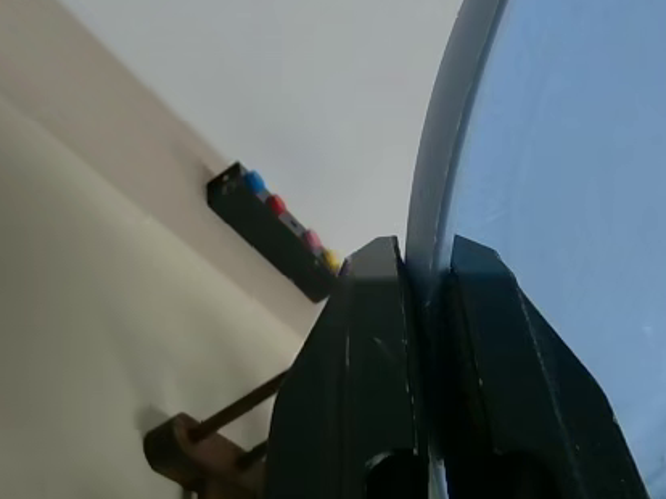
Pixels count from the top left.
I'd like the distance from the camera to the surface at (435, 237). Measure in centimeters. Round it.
8 centimeters.

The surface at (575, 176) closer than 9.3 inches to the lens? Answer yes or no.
Yes.

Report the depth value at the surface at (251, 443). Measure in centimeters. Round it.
41 centimeters.

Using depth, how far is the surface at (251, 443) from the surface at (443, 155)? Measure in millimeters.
363 millimeters.

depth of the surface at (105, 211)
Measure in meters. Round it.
0.42 meters.

